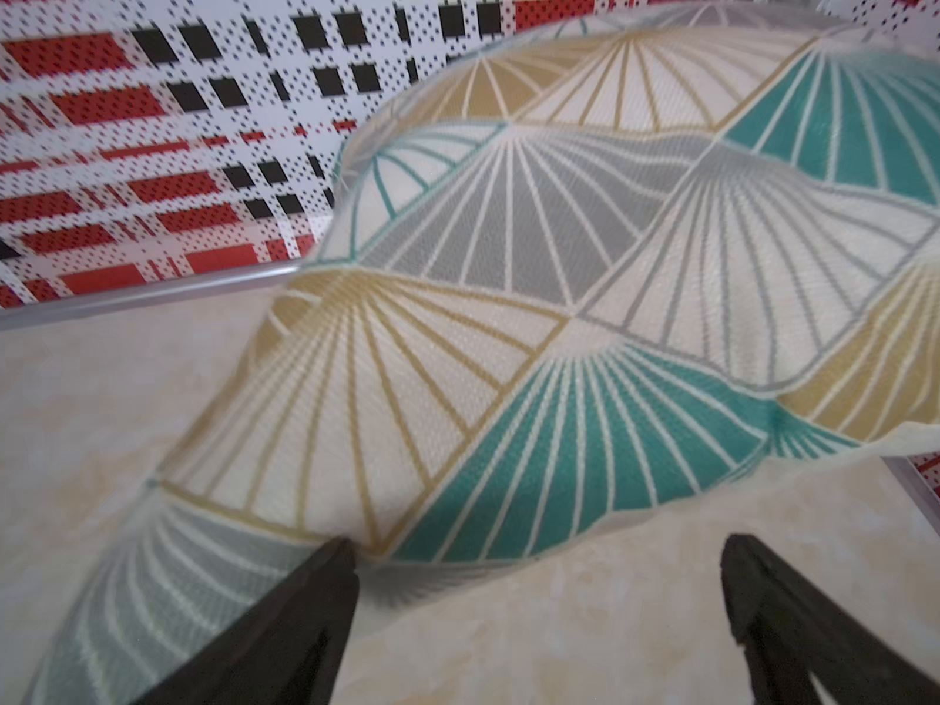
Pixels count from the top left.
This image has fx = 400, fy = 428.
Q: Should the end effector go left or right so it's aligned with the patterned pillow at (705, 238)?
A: right
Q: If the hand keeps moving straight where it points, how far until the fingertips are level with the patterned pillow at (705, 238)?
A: 0.031 m
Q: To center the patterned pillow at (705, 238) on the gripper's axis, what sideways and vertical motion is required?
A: right: 0.040 m, up: 0.068 m
